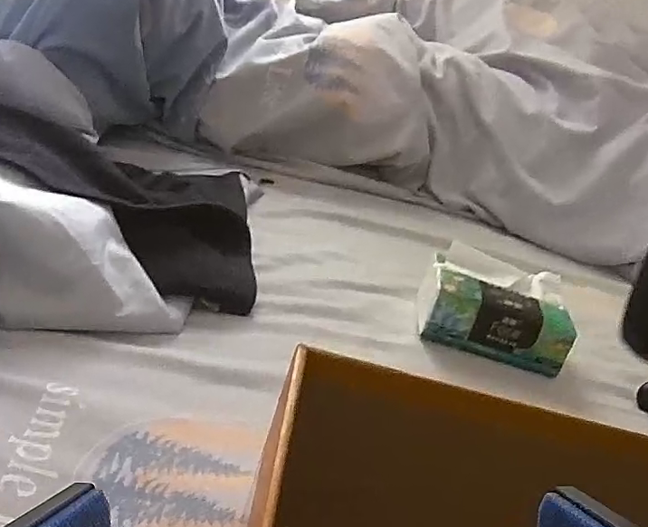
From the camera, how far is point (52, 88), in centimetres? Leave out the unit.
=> 67.3
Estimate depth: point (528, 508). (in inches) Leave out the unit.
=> 11.5
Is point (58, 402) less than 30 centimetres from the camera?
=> No.
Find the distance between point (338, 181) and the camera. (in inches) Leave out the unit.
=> 34.8
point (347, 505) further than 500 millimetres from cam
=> No.
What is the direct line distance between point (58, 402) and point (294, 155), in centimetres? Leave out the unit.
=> 57.1
